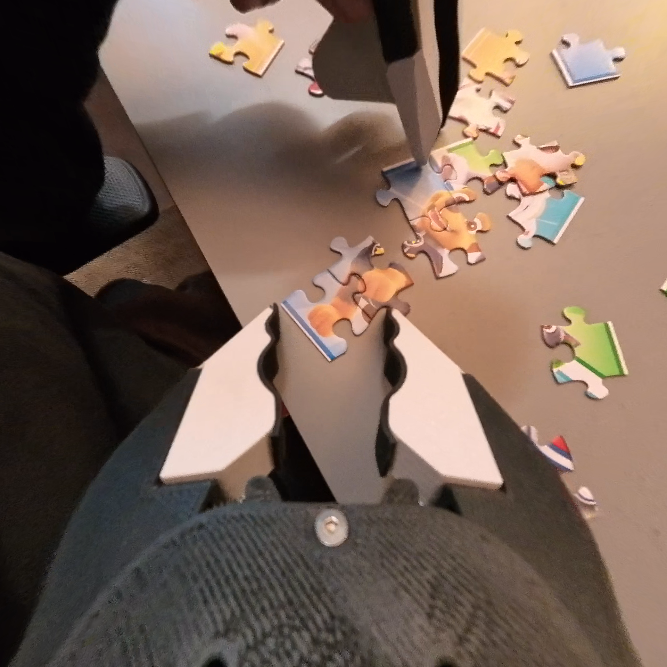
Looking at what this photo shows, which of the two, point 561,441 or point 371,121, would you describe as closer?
point 561,441

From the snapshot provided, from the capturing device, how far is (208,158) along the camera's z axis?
176mm

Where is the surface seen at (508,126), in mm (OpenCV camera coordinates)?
(116, -137, 185)

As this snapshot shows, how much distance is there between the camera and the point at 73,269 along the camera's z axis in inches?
8.52

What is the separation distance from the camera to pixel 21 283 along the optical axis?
0.14m

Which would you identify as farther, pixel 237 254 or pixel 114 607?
pixel 237 254

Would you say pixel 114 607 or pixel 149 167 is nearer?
pixel 114 607

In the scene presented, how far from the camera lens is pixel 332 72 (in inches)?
5.48

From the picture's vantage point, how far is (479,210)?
172mm

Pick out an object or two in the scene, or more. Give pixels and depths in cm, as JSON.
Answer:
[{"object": "shoe", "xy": [119, 195], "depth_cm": 21.8}]

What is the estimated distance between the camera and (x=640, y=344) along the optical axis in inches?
6.13

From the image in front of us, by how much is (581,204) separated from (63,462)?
11.58 inches

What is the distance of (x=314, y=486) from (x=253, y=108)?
0.23 meters

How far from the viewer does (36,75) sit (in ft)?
0.42

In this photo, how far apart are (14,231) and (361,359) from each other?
0.24m

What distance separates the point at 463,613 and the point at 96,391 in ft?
0.52

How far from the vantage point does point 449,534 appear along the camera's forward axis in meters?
0.05

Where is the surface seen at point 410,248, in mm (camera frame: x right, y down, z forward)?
(45, -50, 165)
